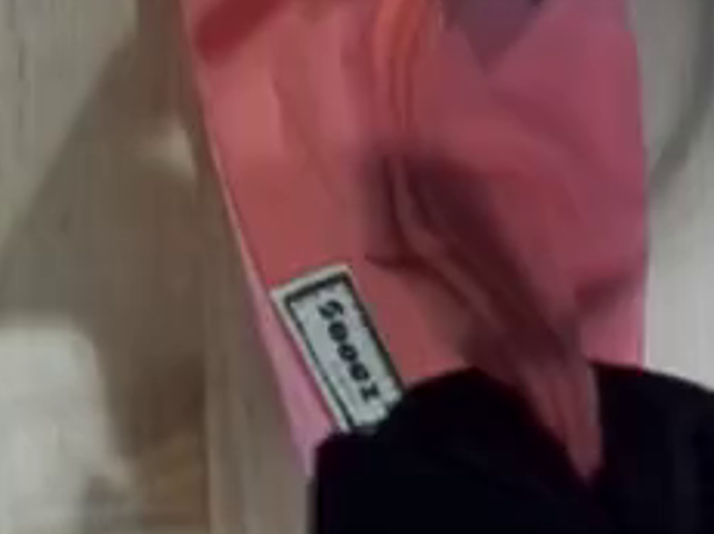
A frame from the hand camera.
The camera's distance to the surface at (307, 279) comes out to 20 centimeters.
The camera's distance to the surface at (493, 155) comes out to 19 centimeters.
The camera's distance to the surface at (576, 214) comes out to 20 centimeters.
